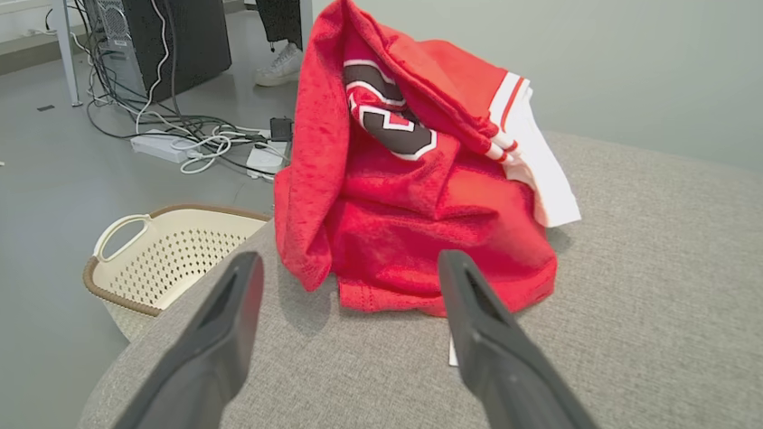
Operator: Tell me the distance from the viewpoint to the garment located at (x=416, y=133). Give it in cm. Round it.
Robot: ~24 centimetres
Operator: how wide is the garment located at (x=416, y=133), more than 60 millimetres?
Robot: yes
